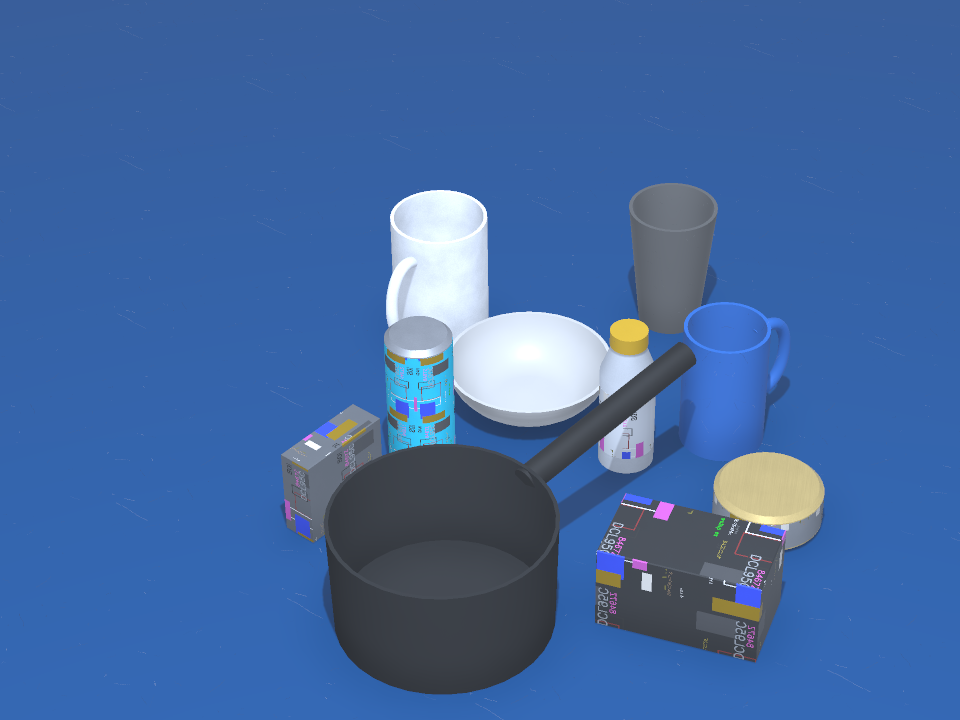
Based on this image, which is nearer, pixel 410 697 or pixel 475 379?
pixel 410 697

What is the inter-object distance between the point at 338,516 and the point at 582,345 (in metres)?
0.334

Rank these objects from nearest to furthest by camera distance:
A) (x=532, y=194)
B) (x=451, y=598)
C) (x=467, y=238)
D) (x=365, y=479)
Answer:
(x=451, y=598) → (x=365, y=479) → (x=467, y=238) → (x=532, y=194)

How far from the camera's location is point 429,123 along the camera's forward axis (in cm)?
230.5

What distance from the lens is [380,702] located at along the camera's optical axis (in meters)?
1.678

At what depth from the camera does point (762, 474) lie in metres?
1.819

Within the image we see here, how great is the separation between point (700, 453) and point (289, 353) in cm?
36.9

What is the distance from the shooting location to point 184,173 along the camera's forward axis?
2.239 meters

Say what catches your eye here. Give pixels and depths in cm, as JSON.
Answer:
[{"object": "box", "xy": [326, 466], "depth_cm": 178.7}, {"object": "mug", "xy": [728, 379], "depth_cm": 183.7}]

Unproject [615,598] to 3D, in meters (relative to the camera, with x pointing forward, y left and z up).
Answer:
(1.717, -0.099, -0.174)

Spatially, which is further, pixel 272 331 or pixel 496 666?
pixel 272 331

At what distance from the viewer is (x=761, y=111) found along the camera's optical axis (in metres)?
2.314

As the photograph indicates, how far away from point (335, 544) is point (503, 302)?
40.5 centimetres

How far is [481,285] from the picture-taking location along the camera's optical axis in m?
1.987

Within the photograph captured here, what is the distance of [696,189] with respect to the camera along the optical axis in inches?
78.64

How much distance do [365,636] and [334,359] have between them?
1.257ft

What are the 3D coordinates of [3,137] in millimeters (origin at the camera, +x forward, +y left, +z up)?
(2295, 465, 217)

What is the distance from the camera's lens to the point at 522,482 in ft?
5.725
